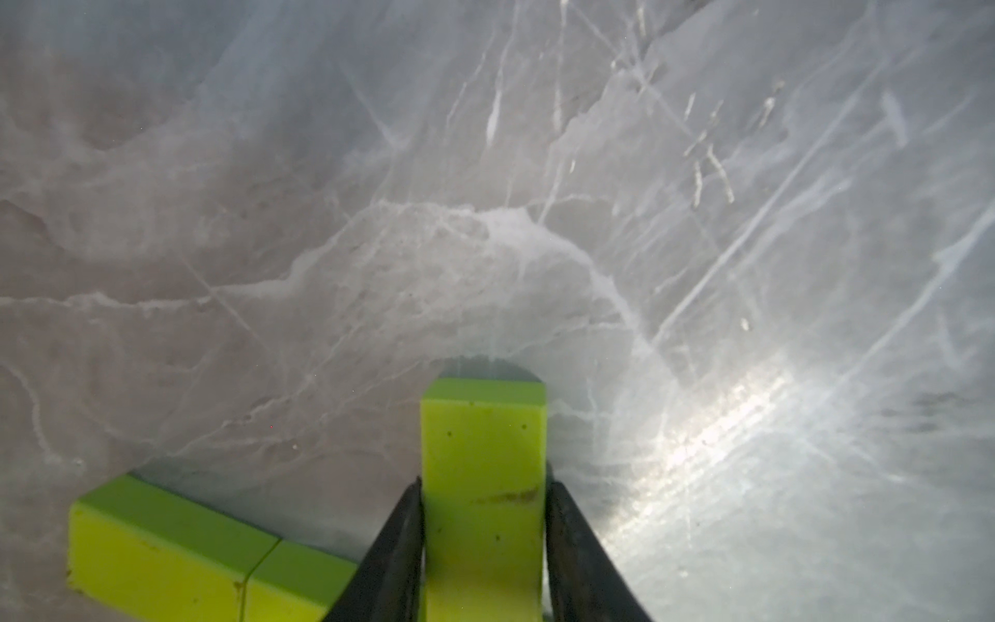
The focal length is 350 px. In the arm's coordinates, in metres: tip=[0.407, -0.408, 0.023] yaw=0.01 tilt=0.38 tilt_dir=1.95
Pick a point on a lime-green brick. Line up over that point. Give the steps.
Lime-green brick: pixel (482, 430)
Going straight down, the gripper lands at: (486, 503)
Gap right in the image: about 0.000 m
Gap up in the image: about 0.025 m
Image right, in the arm's axes = (cos(yaw), sin(yaw)) = (cos(0.01), sin(0.01)) = (1.000, 0.010)
Image up, in the arm's axes = (-sin(yaw), cos(yaw)) = (-0.010, 1.000)
Move = gap right * image right + gap up * image up = 0.000 * (1.000, 0.010) + 0.025 * (-0.010, 1.000) = (0.000, 0.025) m
Goal = tip + move = (0.407, -0.408) + (0.000, 0.025) = (0.407, -0.383) m
Length of the move = sqrt(0.000^2 + 0.025^2) = 0.025 m
Lined up before the move (within 0.02 m)? 0.025 >= 0.02, so no
